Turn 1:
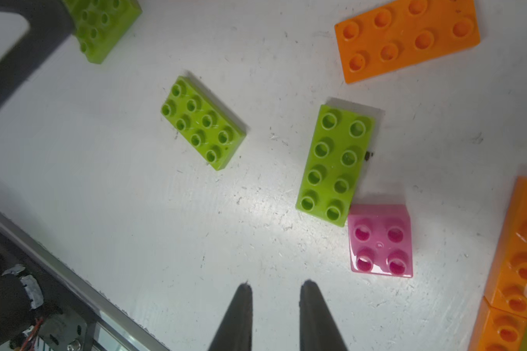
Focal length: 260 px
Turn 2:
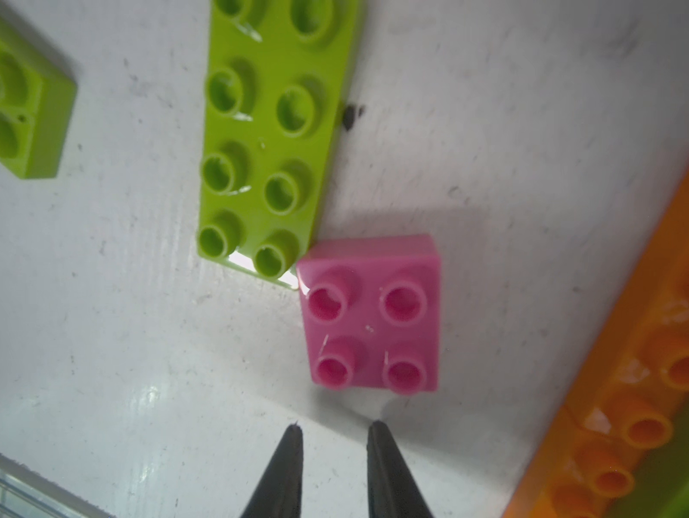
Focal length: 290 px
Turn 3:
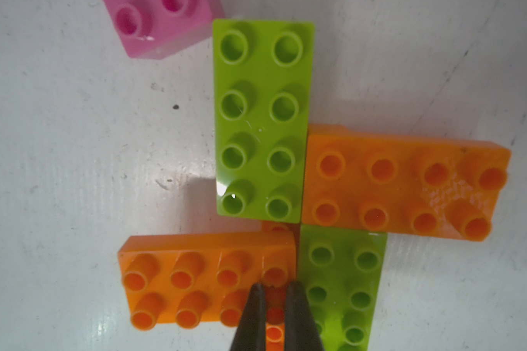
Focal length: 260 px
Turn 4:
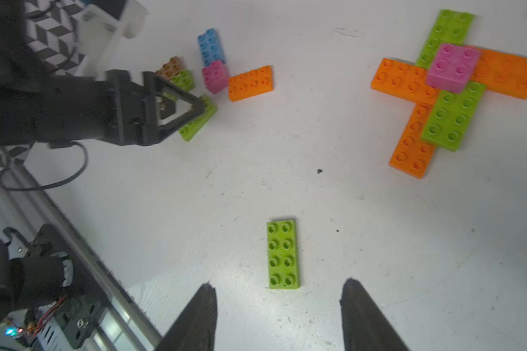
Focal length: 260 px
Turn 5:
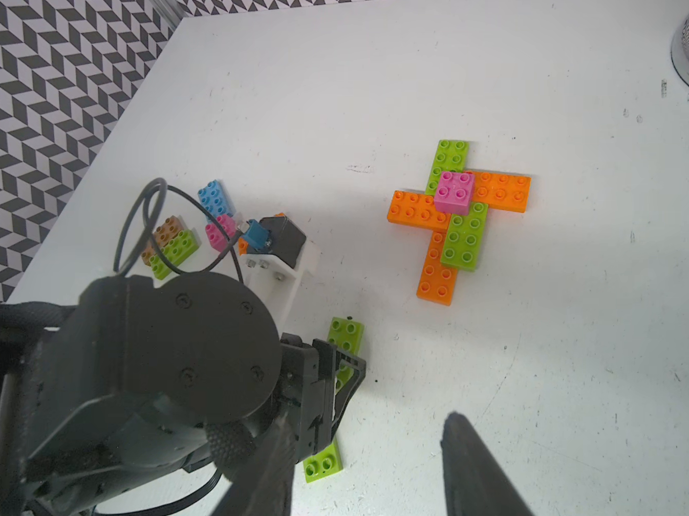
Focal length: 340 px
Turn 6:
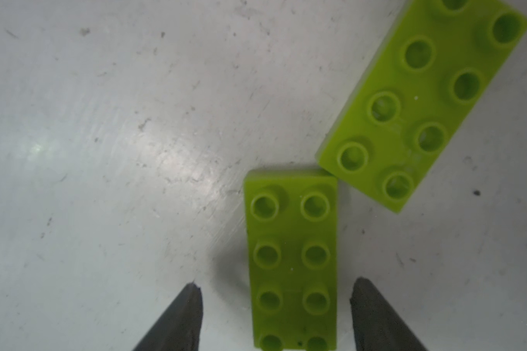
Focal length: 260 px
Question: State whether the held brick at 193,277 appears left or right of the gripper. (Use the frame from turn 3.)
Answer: Left

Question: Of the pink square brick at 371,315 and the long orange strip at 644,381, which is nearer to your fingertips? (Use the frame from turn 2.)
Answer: The pink square brick

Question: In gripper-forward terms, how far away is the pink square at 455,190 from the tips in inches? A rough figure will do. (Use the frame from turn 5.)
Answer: 9 inches

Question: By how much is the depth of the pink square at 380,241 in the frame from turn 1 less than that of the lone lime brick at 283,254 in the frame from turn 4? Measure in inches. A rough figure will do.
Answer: 5 inches

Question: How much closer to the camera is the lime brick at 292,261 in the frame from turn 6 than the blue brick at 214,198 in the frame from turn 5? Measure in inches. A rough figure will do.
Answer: 14 inches

